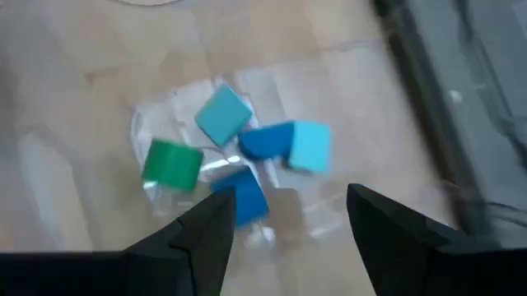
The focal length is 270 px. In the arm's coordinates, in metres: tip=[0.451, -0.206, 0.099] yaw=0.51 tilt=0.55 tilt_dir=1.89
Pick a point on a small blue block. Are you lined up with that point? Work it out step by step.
Small blue block: at (251, 202)
Where the gripper would land: (267, 197)
Offset right in the image ≈ -0.011 m
Offset up in the image ≈ -0.004 m
Image right, in the arm's axes = (cos(yaw), sin(yaw)) = (cos(0.51), sin(0.51)) = (0.873, 0.488)
Image up, in the arm's axes = (-sin(yaw), cos(yaw)) = (-0.488, 0.873)
Move = offset right * image right + offset up * image up = -0.011 * (0.873, 0.488) + (-0.004) * (-0.488, 0.873) = (-0.008, -0.009) m
New position = tip + move = (0.451, -0.206) + (-0.008, -0.009) = (0.443, -0.215) m
Length of the move = sqrt((-0.008)^2 + (-0.009)^2) = 0.012 m
Lined up (within 0.02 m)? 0.012 < 0.02, so yes
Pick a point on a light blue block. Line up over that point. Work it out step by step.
Light blue block: at (224, 115)
Where the gripper would land: (267, 197)
Offset right in the image ≈ -0.032 m
Offset up in the image ≈ 0.058 m
Image right, in the arm's axes = (cos(yaw), sin(yaw)) = (cos(0.51), sin(0.51)) = (0.873, 0.488)
Image up, in the arm's axes = (-sin(yaw), cos(yaw)) = (-0.488, 0.873)
Move = offset right * image right + offset up * image up = -0.032 * (0.873, 0.488) + 0.058 * (-0.488, 0.873) = (-0.056, 0.035) m
New position = tip + move = (0.451, -0.206) + (-0.056, 0.035) = (0.395, -0.171) m
Length of the move = sqrt((-0.056)^2 + 0.035^2) = 0.066 m
Lined up already (within 0.02 m)? 0.066 >= 0.02, so no
